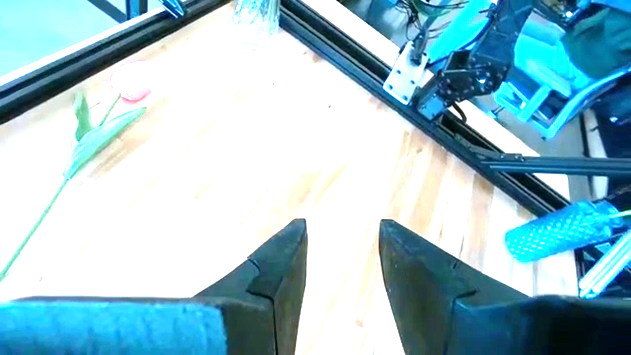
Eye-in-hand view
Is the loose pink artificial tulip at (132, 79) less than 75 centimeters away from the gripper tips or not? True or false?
True.
